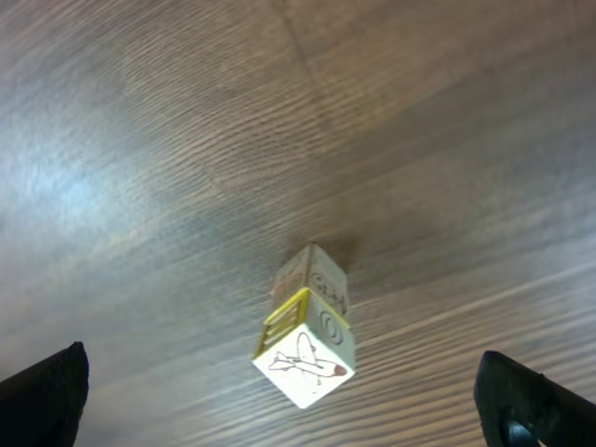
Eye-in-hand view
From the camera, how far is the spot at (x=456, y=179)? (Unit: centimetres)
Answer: 22.3 centimetres or so.
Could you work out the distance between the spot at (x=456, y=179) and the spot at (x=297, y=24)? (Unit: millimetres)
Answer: Around 118 millimetres, point to point.
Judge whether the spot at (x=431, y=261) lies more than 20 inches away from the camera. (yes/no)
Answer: no
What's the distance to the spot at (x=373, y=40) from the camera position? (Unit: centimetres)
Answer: I'd say 20.6 centimetres.
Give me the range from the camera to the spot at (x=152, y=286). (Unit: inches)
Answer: The spot at (x=152, y=286) sits about 10.3 inches away.
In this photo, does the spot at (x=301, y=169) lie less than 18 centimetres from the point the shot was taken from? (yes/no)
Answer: no
